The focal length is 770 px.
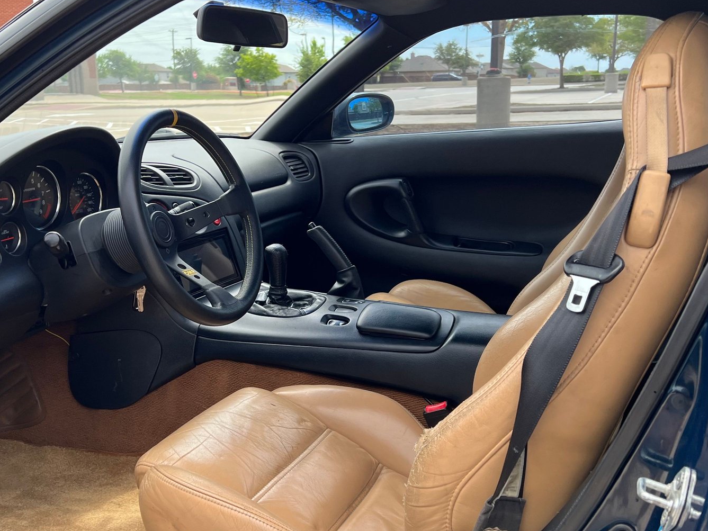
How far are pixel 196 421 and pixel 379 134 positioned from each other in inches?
73.5

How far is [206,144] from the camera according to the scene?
2.06 meters

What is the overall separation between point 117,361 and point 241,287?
20.5 inches

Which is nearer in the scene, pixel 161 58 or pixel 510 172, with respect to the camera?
pixel 161 58

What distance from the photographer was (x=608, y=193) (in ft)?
4.60

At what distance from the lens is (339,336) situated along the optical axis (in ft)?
7.01

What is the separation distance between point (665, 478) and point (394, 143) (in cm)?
247

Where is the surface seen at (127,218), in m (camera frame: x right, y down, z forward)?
(-0.51, -0.11, 1.71)

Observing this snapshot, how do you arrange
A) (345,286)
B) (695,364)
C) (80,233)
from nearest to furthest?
(695,364) < (80,233) < (345,286)

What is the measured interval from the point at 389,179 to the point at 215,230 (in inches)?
41.1

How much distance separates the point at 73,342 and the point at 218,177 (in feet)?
2.46

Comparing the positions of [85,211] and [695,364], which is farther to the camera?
[85,211]

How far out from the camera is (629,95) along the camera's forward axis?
1039 mm

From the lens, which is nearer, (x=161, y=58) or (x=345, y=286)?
(x=161, y=58)

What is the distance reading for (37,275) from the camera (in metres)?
1.99

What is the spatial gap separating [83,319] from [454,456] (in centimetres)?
161

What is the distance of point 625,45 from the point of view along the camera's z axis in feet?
7.84

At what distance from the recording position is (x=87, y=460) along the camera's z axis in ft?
7.46

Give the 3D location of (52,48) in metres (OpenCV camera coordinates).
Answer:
(-0.45, -0.32, 1.13)

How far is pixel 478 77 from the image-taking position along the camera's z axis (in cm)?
287

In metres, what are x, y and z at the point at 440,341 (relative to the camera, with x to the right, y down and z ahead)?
(0.23, 0.20, 2.07)

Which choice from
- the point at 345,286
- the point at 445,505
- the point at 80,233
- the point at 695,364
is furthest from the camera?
the point at 345,286

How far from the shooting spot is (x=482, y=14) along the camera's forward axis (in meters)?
2.66
